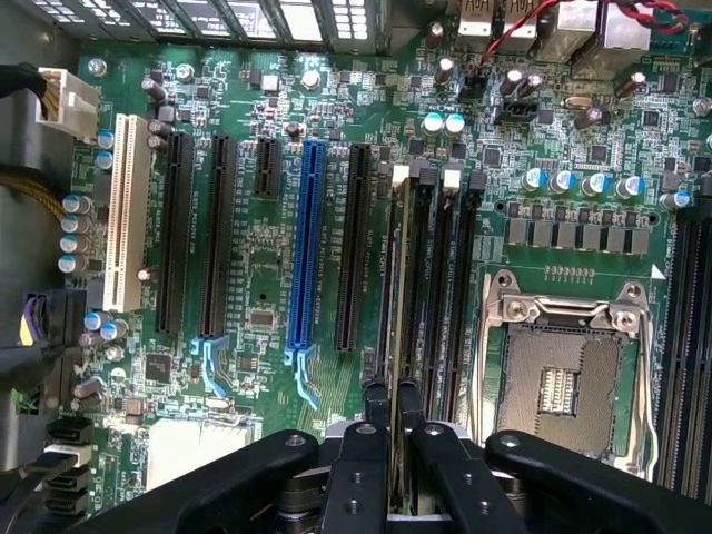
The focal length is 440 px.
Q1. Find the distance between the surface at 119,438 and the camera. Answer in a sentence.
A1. The camera sees the surface at 119,438 at a depth of 0.206 m.

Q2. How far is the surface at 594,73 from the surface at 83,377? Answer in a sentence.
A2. The distance of the surface at 594,73 from the surface at 83,377 is about 0.268 m.

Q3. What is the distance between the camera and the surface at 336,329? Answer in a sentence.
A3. Along the camera's viewing axis, the surface at 336,329 is 0.195 m out.

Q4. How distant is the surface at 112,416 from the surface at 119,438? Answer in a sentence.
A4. The straight-line distance between the surface at 119,438 and the surface at 112,416 is 0.011 m.

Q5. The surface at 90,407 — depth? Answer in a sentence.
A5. From the look of it, the surface at 90,407 is 0.206 m from the camera.

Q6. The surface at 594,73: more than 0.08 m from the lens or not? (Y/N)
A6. Y

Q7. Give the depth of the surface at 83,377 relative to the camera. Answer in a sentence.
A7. Looking through the camera, the surface at 83,377 is about 0.205 m away.

